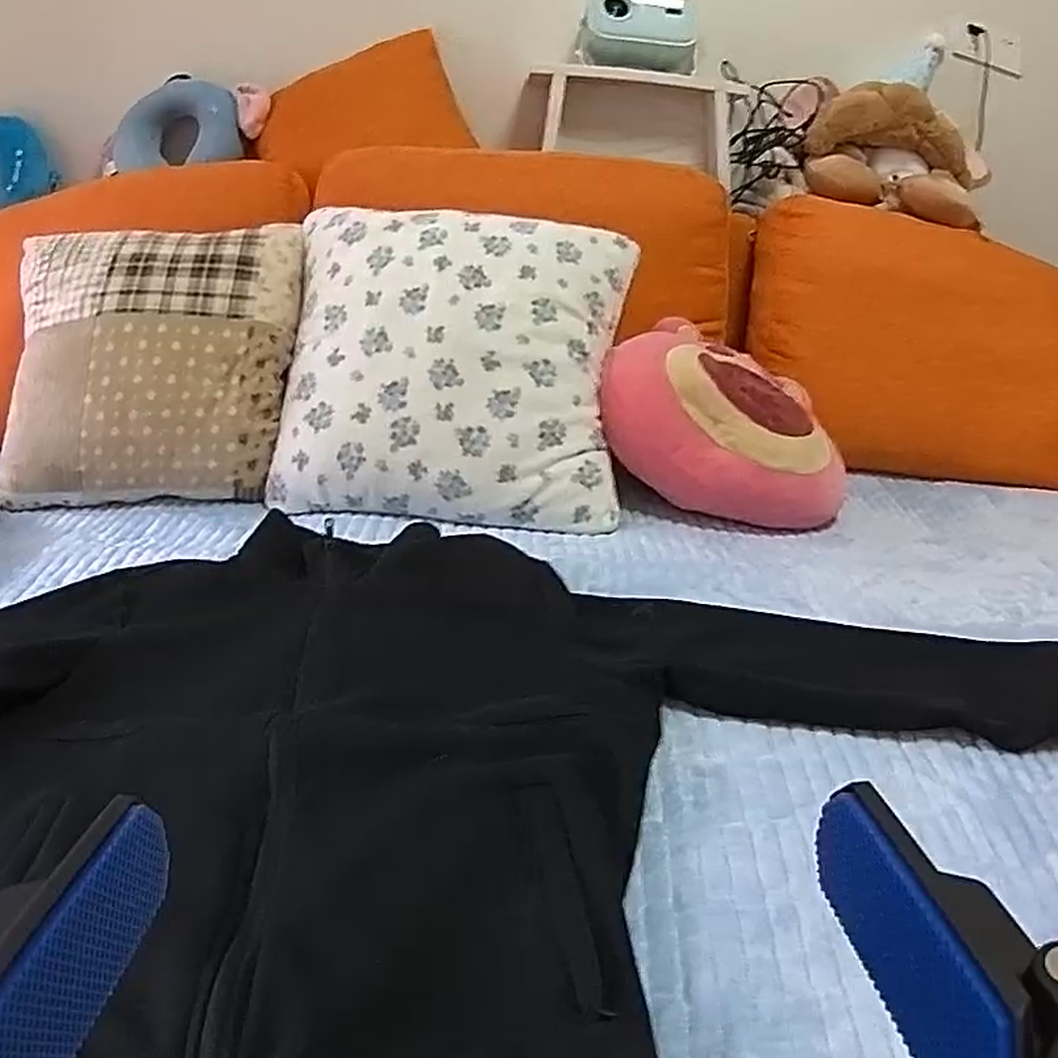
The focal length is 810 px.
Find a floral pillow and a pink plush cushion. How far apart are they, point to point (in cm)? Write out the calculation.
Floral pillow: at (454, 341), depth ≈ 88.0 cm
Pink plush cushion: at (725, 437), depth ≈ 88.9 cm
Difference in the image plane ≈ 32.4 cm
Depth difference = 88.9 - 88.0 = 0.9 cm
Total distance = √(difference in the image plane² + depth difference²) = √(32.4² + 0.9²) = 32.4 cm
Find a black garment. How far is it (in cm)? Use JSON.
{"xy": [374, 1036], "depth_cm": 31.6}
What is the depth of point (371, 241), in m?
0.917
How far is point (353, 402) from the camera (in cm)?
89.1
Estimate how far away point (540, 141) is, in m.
1.236
